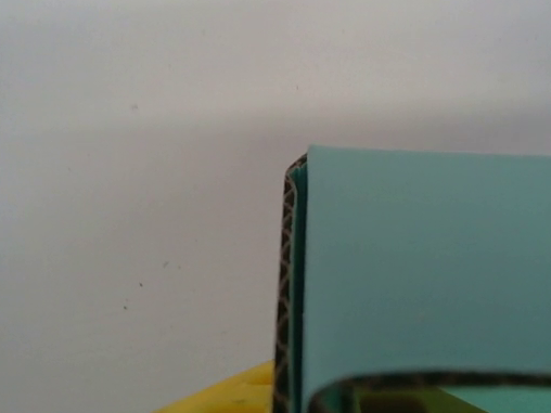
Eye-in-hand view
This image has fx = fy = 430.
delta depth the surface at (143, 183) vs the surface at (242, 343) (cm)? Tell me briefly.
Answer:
Roughly 2.2 cm farther from the camera.
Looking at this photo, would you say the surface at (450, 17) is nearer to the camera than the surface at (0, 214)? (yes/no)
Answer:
No.
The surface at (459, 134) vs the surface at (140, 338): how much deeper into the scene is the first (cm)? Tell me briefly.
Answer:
4.0 cm farther.
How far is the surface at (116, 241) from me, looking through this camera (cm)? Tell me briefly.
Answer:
I'd estimate 15.0 cm.
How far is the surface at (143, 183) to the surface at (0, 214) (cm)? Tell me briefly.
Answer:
Approximately 4.9 cm.
